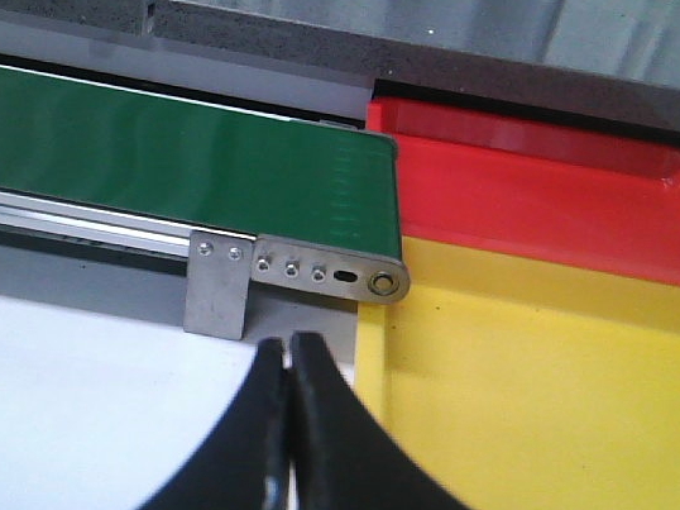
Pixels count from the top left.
Is the gripper currently to the right of the yellow tray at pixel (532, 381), so that it must move left?
Answer:
no
How far forward of the tool tip is the yellow tray, along the tool axis?
Answer:
about 0.200 m
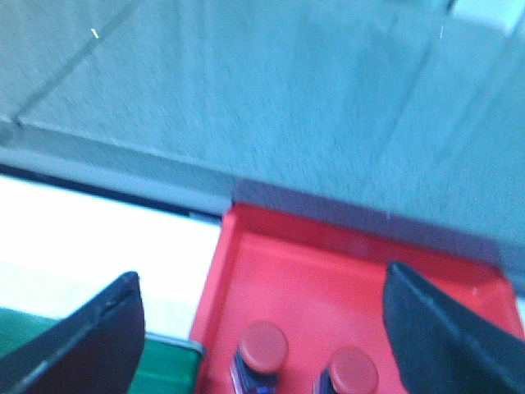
How far forward of the tool tip is the red button at pixel (263, 345), along the tool axis?
Answer:
about 0.147 m
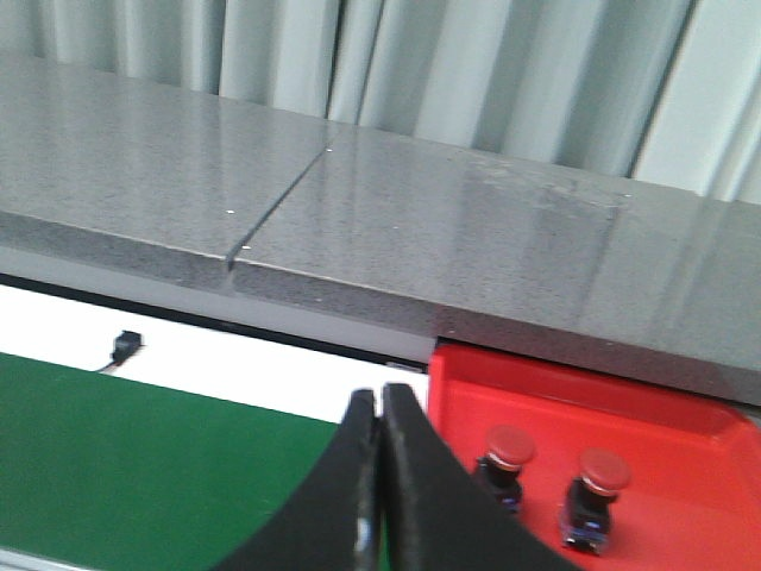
How far forward of the tool tip is the red button at pixel (508, 443), along the tool axis?
Answer:
about 0.264 m
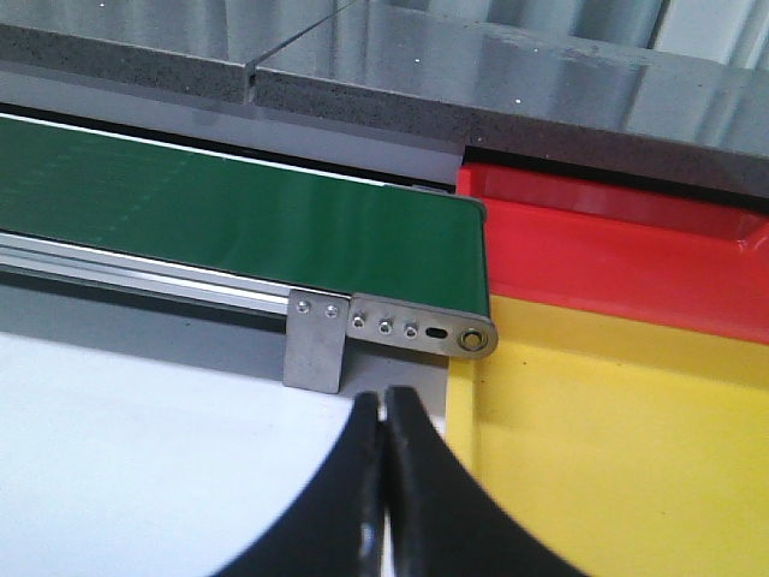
How far forward of the tool tip is the yellow tray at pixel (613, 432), along the tool axis?
Answer:
about 0.201 m
